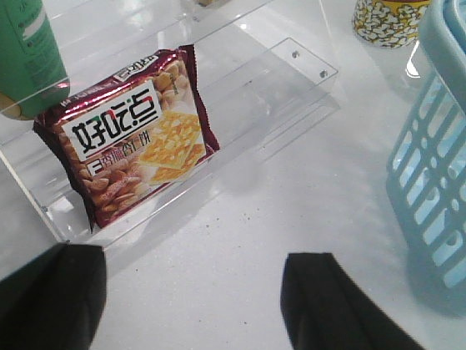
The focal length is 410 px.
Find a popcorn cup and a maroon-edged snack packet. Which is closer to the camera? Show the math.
Popcorn cup: at (385, 22), depth ≈ 50.2 cm
Maroon-edged snack packet: at (131, 135), depth ≈ 33.9 cm
Comparison: 33.9 < 50.2
Closer to the camera: maroon-edged snack packet
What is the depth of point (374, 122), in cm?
46.4
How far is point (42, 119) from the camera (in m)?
0.311
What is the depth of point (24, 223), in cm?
39.7
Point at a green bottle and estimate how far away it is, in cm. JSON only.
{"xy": [5, 41], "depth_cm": 27.4}
